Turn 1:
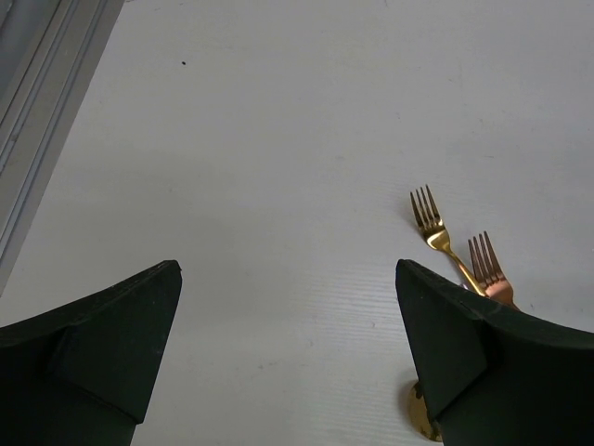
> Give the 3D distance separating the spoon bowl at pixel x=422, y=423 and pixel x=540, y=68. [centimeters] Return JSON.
{"answer_cm": 40.8}
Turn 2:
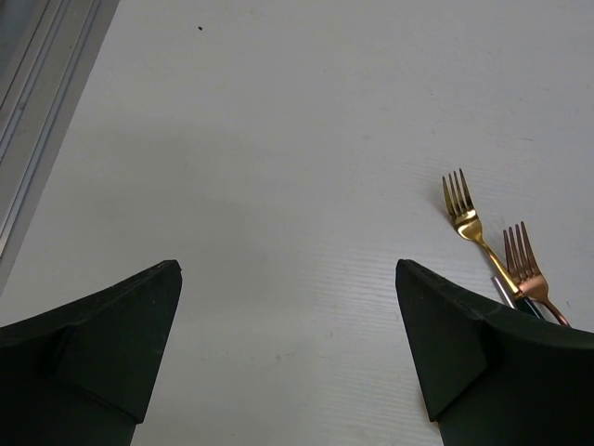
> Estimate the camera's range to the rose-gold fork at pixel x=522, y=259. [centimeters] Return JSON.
{"answer_cm": 28.4}
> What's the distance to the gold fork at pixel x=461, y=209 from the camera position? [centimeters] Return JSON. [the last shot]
{"answer_cm": 29.4}
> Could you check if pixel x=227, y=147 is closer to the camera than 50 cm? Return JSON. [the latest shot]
{"answer": true}
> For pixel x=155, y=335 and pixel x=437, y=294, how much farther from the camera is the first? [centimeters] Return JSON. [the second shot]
{"answer_cm": 2.0}
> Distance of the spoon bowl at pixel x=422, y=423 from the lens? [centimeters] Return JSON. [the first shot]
{"answer_cm": 25.3}
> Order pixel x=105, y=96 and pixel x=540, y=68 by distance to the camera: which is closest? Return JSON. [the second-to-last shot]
{"answer": "pixel x=105, y=96"}
